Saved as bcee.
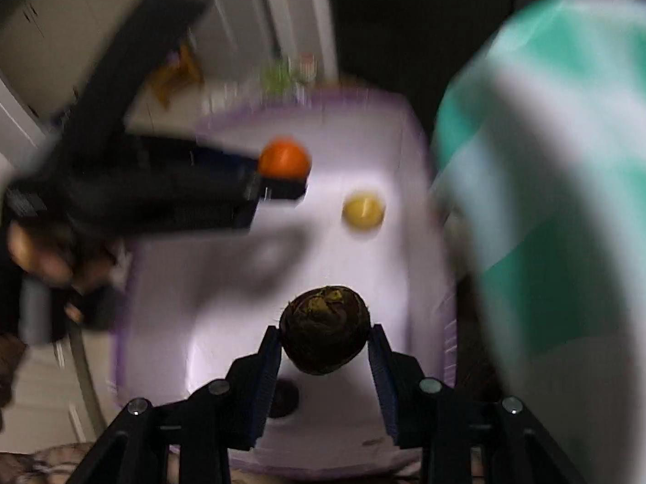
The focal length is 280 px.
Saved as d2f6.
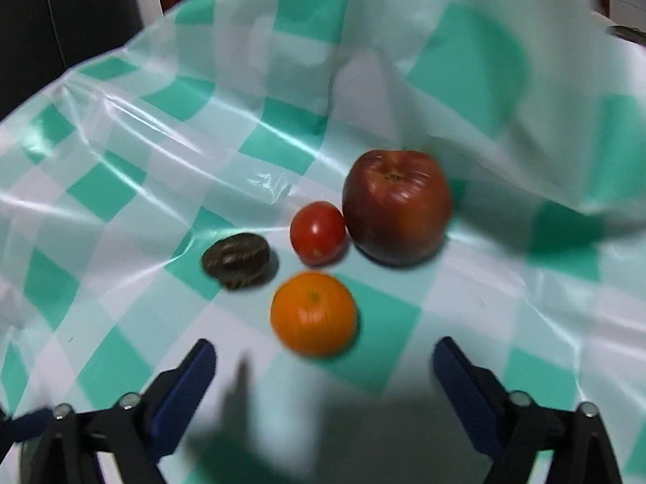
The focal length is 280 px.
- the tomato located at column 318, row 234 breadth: 3.3 cm
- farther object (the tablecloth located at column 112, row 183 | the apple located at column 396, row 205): the tablecloth
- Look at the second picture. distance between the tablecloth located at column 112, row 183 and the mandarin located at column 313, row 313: 19.0 cm
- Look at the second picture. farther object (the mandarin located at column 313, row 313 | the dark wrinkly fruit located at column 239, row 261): the dark wrinkly fruit
